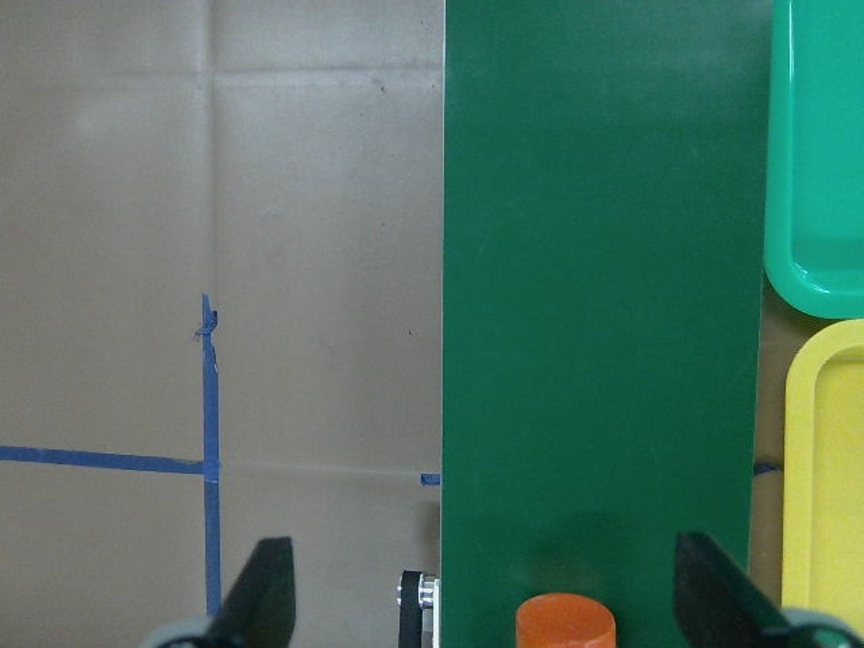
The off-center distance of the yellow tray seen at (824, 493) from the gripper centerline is 21.0 centimeters right.
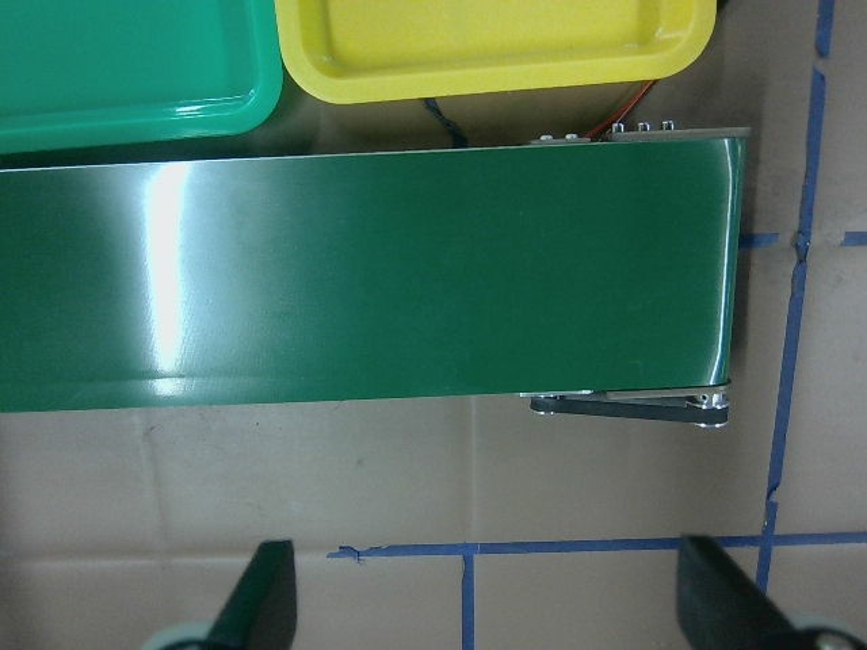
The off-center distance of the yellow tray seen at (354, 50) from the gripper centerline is 6.6 centimeters left.
